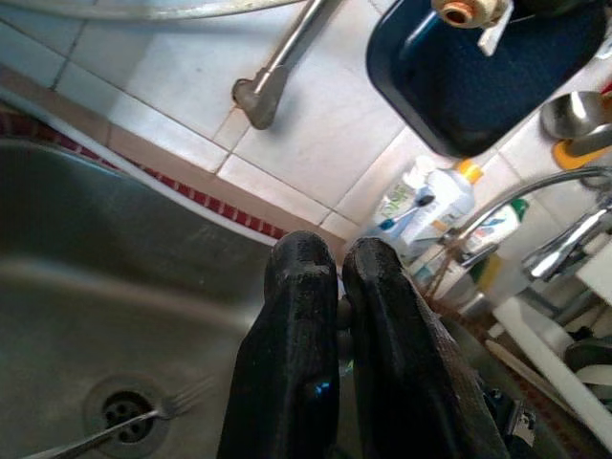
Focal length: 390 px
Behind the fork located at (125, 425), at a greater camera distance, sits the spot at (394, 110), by 18.4 cm.
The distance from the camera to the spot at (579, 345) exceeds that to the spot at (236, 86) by 27.0 cm.
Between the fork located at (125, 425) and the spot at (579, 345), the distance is 75.7 cm.
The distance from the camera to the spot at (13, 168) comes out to 31.5 cm.
